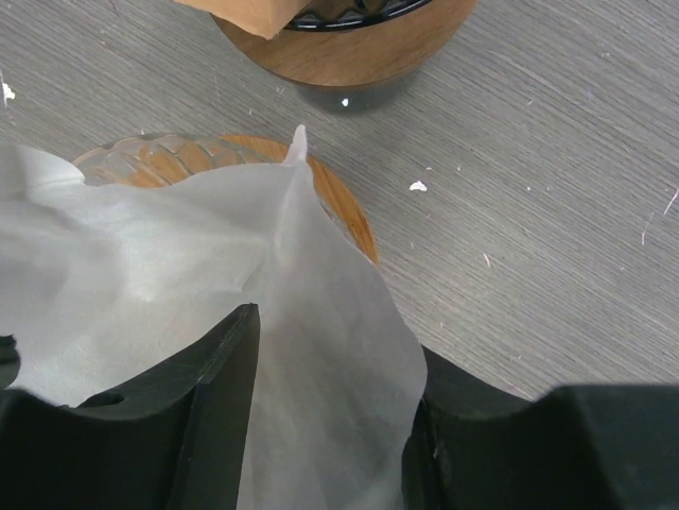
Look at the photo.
- camera distance difference the point at (x=494, y=261) vs the point at (x=330, y=454): 19 cm
- the point at (x=433, y=471) or the point at (x=455, y=27) farther away: The point at (x=455, y=27)
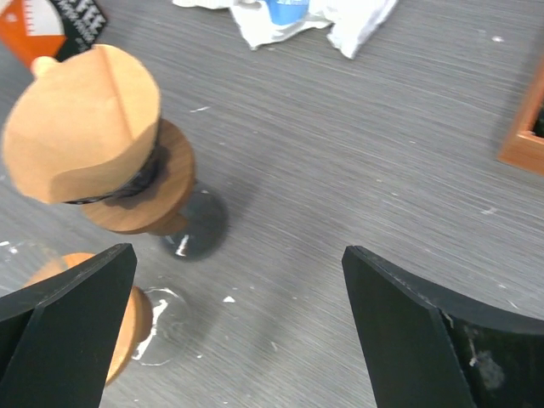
- camera distance difference the point at (x=232, y=201) vs the point at (x=120, y=280): 29 cm
- the point at (x=519, y=131) or the point at (x=210, y=64) farther away: The point at (x=210, y=64)
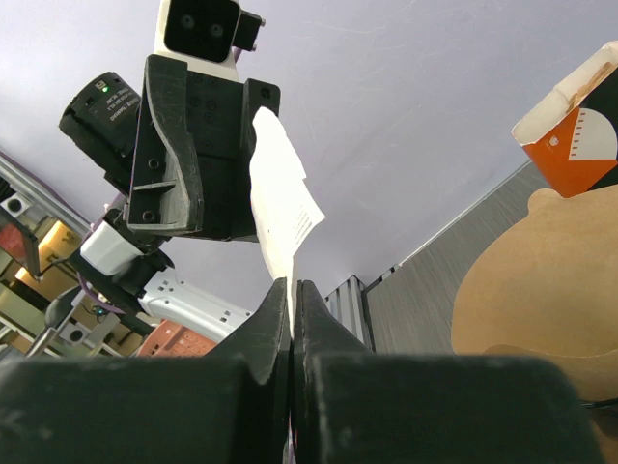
- the point at (x=158, y=52) or the point at (x=321, y=101) farther away: The point at (x=321, y=101)
